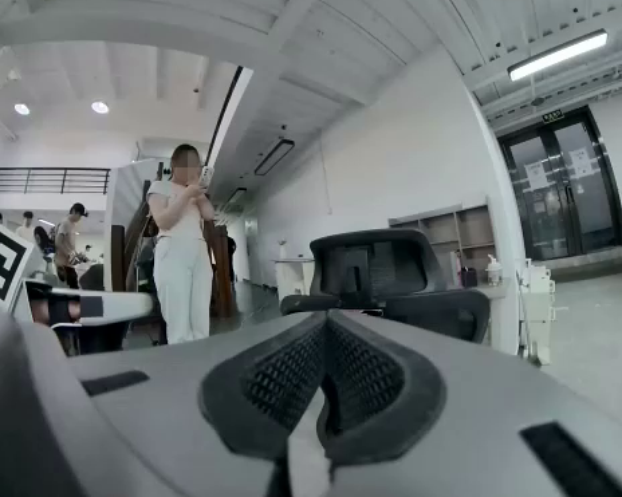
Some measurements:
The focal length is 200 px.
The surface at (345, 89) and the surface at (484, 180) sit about 160.0 cm from each other.
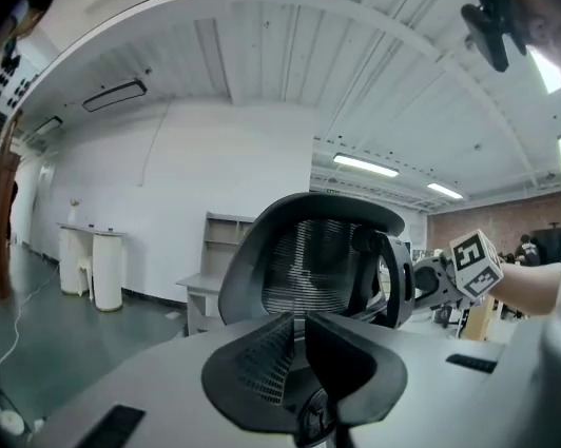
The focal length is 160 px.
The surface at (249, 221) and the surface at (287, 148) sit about 95.1 cm from each other.
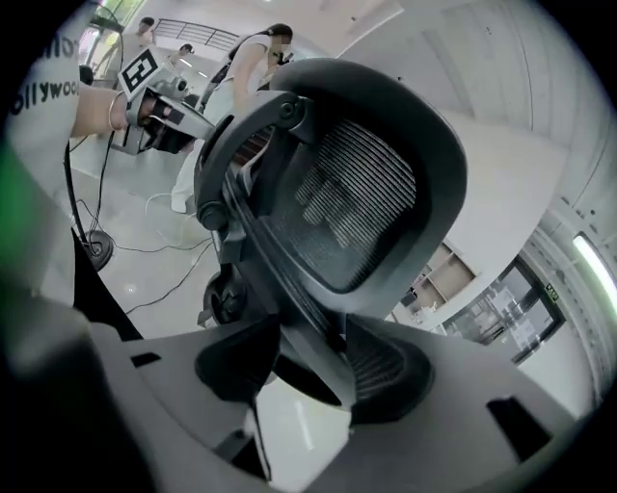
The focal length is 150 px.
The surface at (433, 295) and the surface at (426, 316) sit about 24.5 cm from each other.
